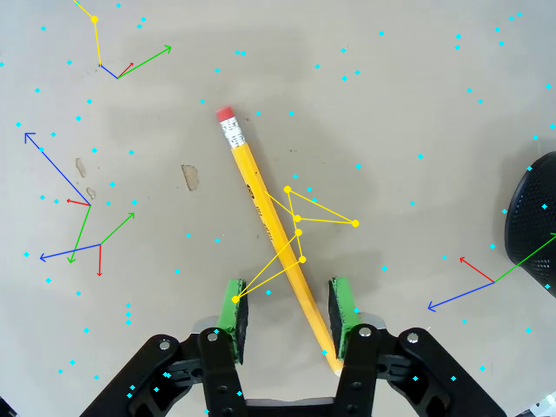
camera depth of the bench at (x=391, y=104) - 0.128m
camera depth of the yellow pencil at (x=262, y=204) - 0.138m
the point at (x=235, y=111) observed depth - 0.128m
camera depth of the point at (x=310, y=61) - 0.121m
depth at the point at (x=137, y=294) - 0.160m
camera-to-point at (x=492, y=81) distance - 0.123m
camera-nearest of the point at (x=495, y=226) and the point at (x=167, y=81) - The point at (x=167, y=81)
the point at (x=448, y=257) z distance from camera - 0.158m
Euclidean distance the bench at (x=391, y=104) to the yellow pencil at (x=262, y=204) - 0.073m
